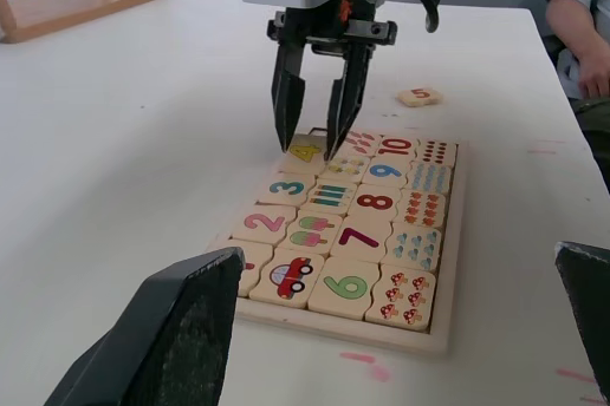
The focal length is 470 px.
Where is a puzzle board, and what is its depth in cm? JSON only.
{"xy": [348, 238], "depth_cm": 24.7}
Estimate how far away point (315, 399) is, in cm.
17.4
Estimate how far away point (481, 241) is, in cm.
25.6
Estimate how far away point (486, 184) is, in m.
0.304
